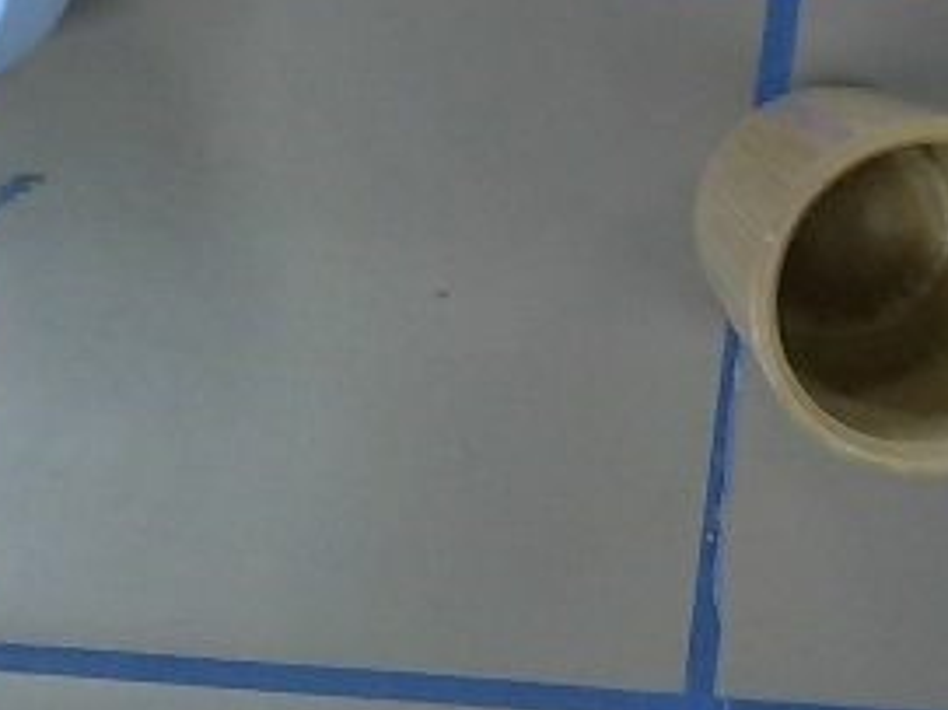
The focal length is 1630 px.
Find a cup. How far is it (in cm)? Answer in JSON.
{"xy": [904, 260], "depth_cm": 47.9}
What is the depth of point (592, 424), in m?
0.50
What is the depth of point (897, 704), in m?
0.52
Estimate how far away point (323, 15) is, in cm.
47.7
